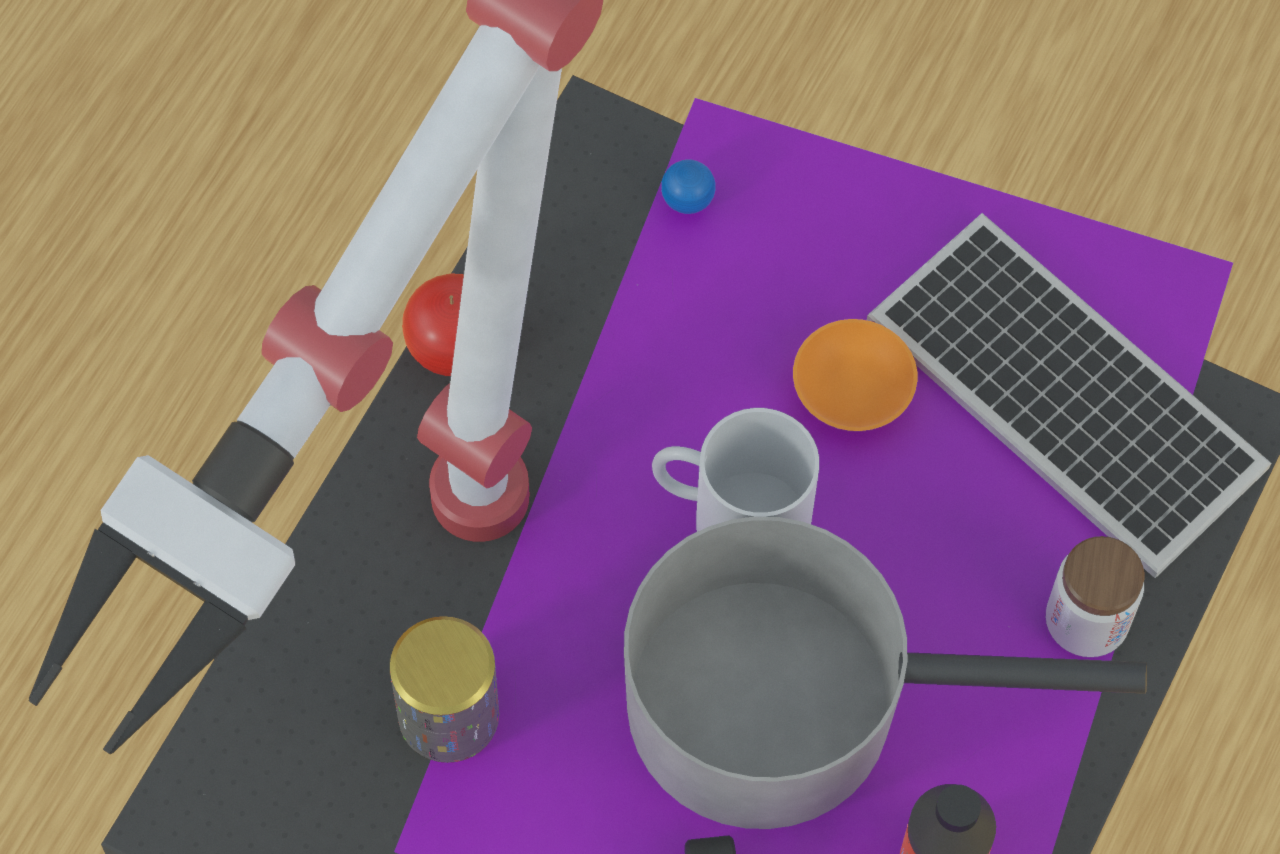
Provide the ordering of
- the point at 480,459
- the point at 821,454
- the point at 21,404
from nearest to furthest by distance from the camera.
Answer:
the point at 480,459 < the point at 821,454 < the point at 21,404

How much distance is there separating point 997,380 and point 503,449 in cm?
40.8

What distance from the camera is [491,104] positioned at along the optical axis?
193.3cm

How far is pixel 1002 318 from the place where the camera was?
97.43 inches

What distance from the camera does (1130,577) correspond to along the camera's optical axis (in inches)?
90.55

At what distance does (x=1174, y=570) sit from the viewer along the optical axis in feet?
7.891

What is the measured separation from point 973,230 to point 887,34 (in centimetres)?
119.4

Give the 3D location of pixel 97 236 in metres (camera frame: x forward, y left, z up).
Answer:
(3.546, 0.601, 0.211)

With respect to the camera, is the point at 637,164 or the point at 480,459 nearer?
the point at 480,459

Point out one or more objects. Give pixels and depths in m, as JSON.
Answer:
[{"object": "ball", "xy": [688, 186], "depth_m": 2.495}, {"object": "bottle", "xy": [950, 822], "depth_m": 2.171}]

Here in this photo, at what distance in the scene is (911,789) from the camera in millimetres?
2330

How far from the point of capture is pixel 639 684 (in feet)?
7.735

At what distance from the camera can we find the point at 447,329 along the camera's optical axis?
240.9 cm

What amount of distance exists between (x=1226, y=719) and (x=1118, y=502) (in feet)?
3.193

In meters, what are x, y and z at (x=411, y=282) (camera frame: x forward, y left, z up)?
(3.525, 0.252, 0.159)

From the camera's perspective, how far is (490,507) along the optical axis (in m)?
2.383

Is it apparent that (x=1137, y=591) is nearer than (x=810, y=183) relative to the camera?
Yes

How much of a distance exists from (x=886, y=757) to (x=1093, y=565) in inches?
8.15
